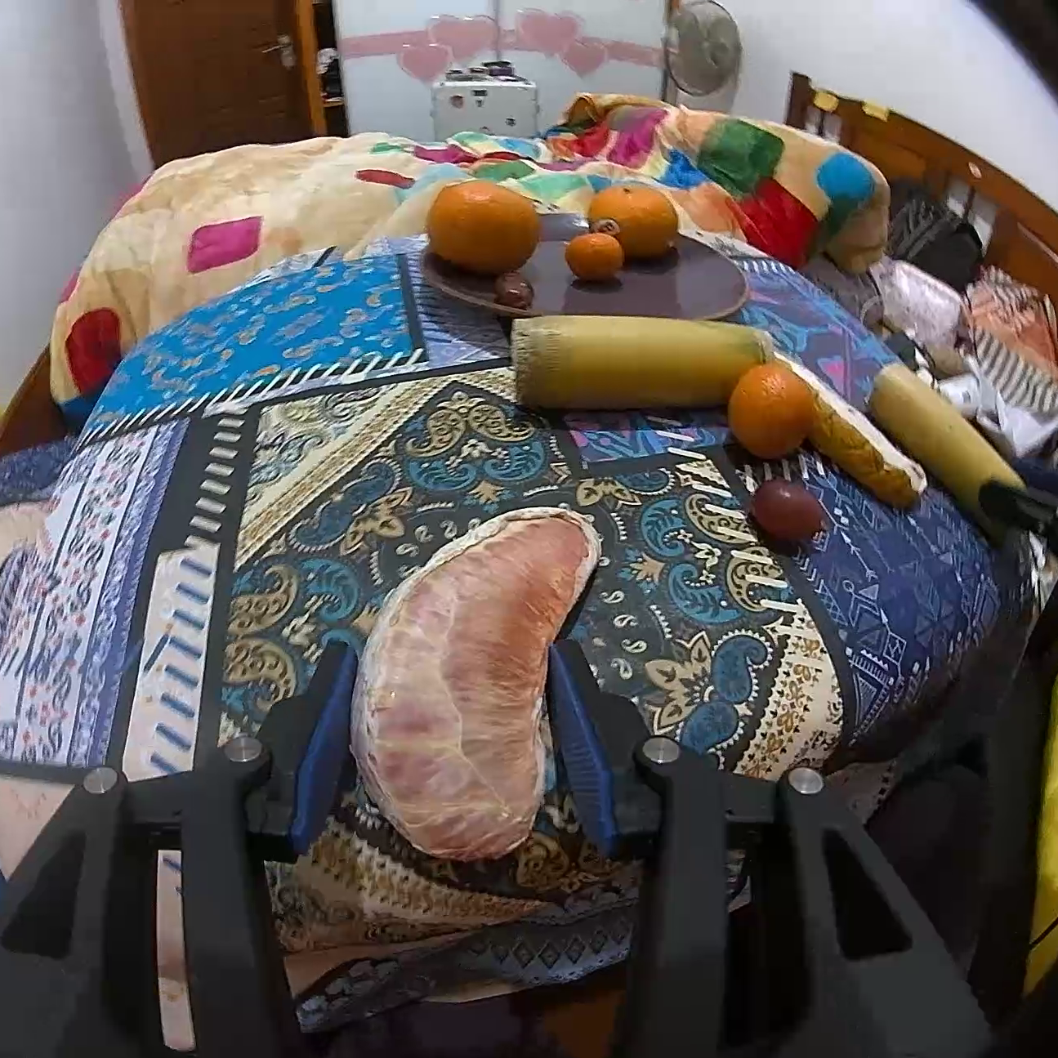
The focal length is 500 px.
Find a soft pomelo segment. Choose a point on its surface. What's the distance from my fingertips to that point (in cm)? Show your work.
Where the fingertips would meet: pixel (455, 657), depth ≈ 13.1 cm
Soft pomelo segment: pixel (472, 671), depth ≈ 10.5 cm
Ahead = object depth - fingertip depth = 10.5 - 13.1 = -2.6 cm
Right of the fingertips ≈ 0.4 cm
Down from the fingertips ≈ -0.4 cm
Total distance = √(ahead² + right² + down²) = √((-2.6)² + 0.4² + (-0.4)²) = 2.7 cm
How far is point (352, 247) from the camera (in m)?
0.463
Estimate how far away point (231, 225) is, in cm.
47.1
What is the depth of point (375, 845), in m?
0.100
